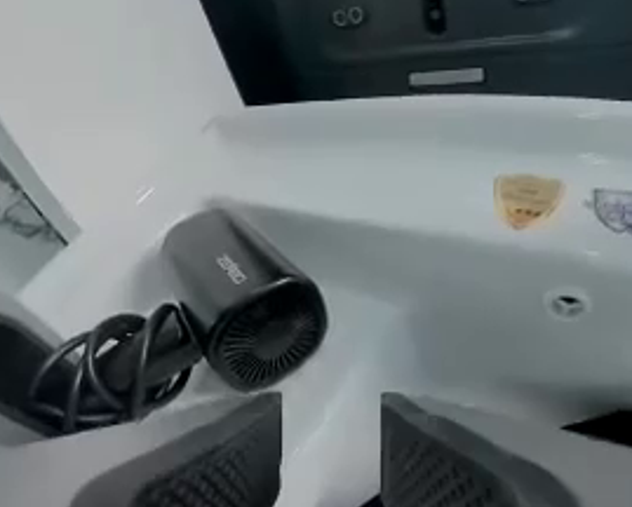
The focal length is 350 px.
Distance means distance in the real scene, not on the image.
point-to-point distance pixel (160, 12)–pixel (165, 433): 38.0 centimeters
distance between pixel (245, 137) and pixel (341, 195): 15.4 centimeters
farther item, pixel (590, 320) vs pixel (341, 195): pixel (341, 195)
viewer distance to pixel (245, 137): 33.7 centimeters
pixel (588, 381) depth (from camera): 18.1 centimeters
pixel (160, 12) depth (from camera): 29.7 centimeters
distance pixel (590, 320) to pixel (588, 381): 5.4 centimeters
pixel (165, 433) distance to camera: 7.7 centimeters
